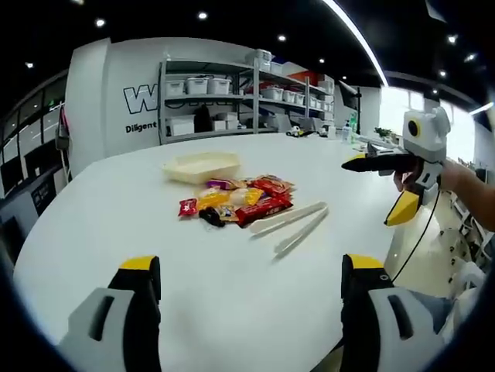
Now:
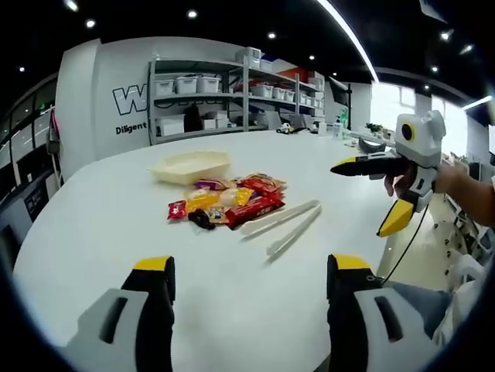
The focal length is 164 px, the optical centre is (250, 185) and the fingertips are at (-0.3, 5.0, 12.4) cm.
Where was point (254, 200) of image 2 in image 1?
[263, 200]
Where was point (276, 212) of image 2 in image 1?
[284, 212]
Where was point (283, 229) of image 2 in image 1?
[290, 229]
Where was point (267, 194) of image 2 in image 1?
[276, 194]
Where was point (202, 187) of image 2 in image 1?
[212, 186]
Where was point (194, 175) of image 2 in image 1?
[205, 175]
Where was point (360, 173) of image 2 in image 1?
[370, 170]
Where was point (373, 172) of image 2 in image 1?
[382, 168]
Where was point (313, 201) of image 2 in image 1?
[321, 203]
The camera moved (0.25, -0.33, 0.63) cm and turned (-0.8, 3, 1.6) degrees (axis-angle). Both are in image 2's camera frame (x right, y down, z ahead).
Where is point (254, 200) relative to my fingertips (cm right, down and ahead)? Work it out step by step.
In image 1: (263, 200)
Lens distortion: small
Without the rotation = (263, 200) rotated by (0.8, -3, -1.6) degrees = (255, 197)
Disparity in y = 197 - 200 = -3 px, too small to triangulate
Depth by eye: about 25.8 cm
Right of the camera = (x - centre x) * depth / focal length = (254 - 250) * 25.8 / 164 = 0.6 cm
Down from the camera = (y - centre y) * depth / focal length = (200 - 185) * 25.8 / 164 = 2.4 cm
From the fingertips = (right, down, depth) - fingertips = (0.6, 2.4, 25.8) - (-0.3, 5.0, 12.4) = (0.9, -2.6, 13.4) cm
Between the fingers? no
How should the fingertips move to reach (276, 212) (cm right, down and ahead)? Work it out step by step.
In image 1: (284, 212)
Lens distortion: small
Without the rotation = (284, 212) rotated by (0.8, -3, -1.6) degrees = (276, 209)
Disparity in y = 209 - 212 = -3 px, too small to triangulate
Depth by eye: about 22.8 cm
Right of the camera = (x - centre x) * depth / focal length = (276 - 250) * 22.8 / 164 = 3.6 cm
Down from the camera = (y - centre y) * depth / focal length = (212 - 185) * 22.8 / 164 = 3.8 cm
From the fingertips = (right, down, depth) - fingertips = (3.6, 3.8, 22.8) - (-0.3, 5.0, 12.4) = (3.9, -1.2, 10.4) cm
Between the fingers? no
